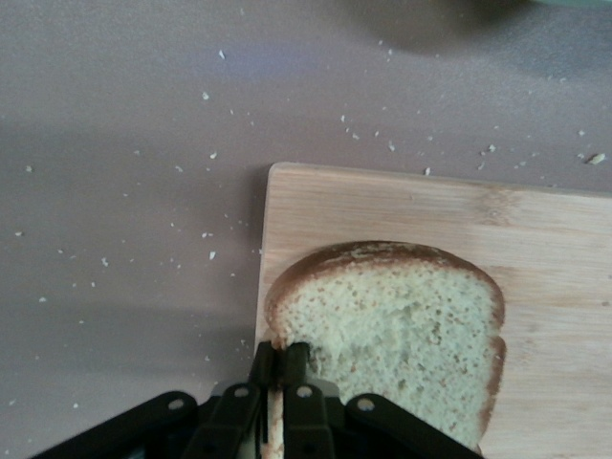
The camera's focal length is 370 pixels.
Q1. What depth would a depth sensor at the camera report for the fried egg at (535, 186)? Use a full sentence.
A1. I can't answer that: there isn't a fried egg in the photo.

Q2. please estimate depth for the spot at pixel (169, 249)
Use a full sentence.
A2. The spot at pixel (169, 249) sits 16.7 centimeters from the camera.

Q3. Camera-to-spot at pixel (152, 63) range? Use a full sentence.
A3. The z-distance from the camera to the spot at pixel (152, 63) is 14.3 centimeters.

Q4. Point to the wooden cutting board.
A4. (555, 239)

